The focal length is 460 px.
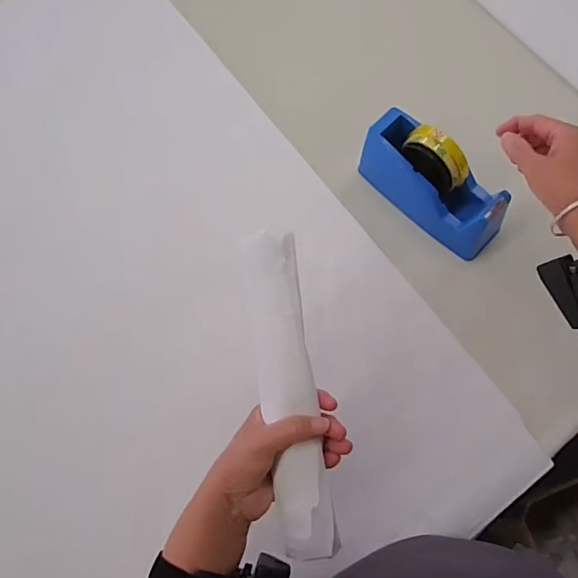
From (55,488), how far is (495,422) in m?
0.539

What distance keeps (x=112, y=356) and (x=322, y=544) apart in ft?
1.415

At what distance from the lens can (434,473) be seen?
53.1 centimetres

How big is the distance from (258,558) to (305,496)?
8.7cm

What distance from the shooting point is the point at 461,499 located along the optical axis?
512mm

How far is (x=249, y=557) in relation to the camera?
42.2 centimetres

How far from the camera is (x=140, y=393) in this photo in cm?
70.4

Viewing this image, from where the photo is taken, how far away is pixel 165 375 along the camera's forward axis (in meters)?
0.736

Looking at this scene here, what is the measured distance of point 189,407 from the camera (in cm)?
75.0

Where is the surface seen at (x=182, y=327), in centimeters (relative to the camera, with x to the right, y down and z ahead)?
(-16.1, 6.0, 75.5)

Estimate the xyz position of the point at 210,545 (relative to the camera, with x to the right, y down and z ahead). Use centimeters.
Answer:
(-5.9, 20.3, 38.2)

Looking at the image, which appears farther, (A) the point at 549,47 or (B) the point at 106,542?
(A) the point at 549,47

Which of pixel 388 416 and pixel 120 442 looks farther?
pixel 120 442

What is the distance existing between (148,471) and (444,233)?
52.7cm

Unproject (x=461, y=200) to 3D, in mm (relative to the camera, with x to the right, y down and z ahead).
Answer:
(220, -112, 562)

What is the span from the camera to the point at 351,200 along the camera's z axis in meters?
0.839

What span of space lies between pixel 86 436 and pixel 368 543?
0.383 meters

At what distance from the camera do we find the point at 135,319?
70.8cm

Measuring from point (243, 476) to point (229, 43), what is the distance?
668 mm

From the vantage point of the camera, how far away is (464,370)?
1.788 ft

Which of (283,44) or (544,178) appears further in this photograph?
(283,44)

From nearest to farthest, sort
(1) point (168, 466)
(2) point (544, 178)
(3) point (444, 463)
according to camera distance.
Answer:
(2) point (544, 178) → (3) point (444, 463) → (1) point (168, 466)

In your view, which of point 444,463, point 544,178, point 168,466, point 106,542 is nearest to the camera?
point 544,178
